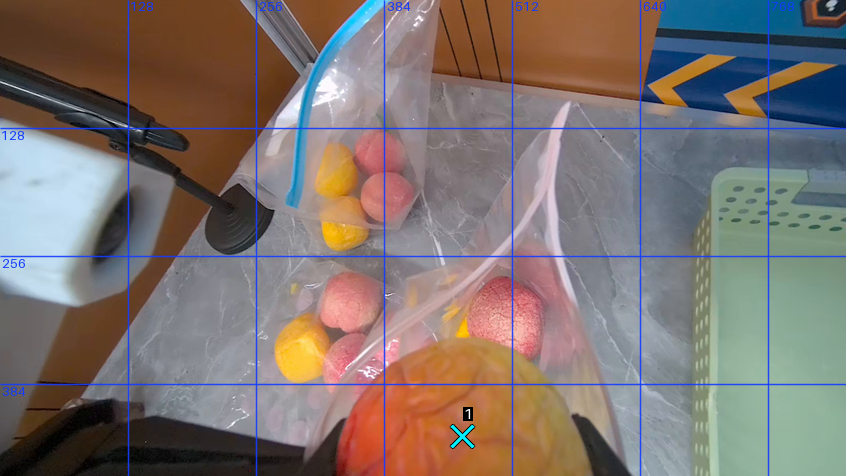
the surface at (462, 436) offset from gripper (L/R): 0.1 cm left
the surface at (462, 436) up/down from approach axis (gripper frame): 2.9 cm up
